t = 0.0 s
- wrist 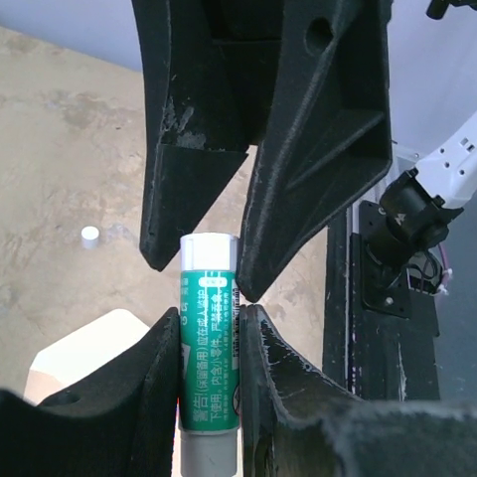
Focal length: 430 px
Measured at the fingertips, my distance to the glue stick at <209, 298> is 0.8 inches.
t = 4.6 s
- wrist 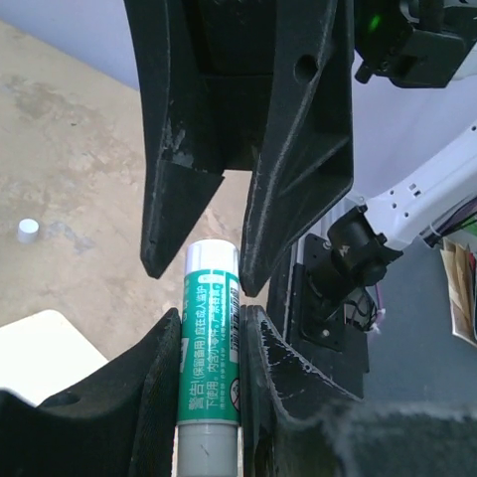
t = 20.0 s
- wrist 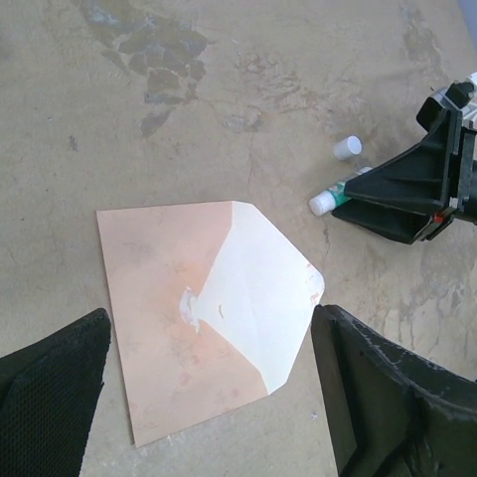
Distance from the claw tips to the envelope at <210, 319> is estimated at 7.1 inches.
